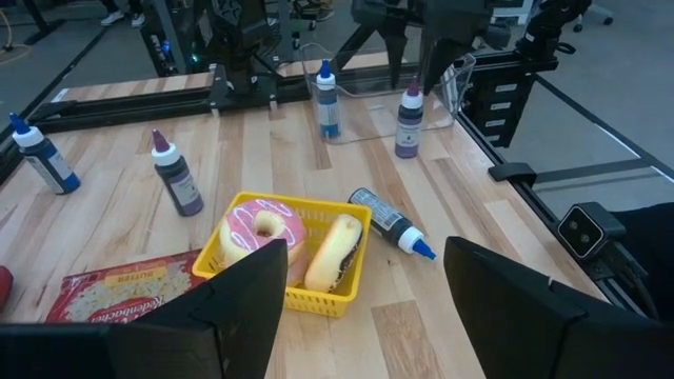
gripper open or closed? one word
Open
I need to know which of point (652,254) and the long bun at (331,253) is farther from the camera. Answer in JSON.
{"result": "point (652,254)"}
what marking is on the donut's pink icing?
White drizzled lines
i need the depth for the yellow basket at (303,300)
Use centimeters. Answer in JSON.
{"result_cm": 30.8}
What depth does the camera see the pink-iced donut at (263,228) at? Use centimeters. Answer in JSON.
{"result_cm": 34.5}
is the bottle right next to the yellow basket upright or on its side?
It's lying on its side.
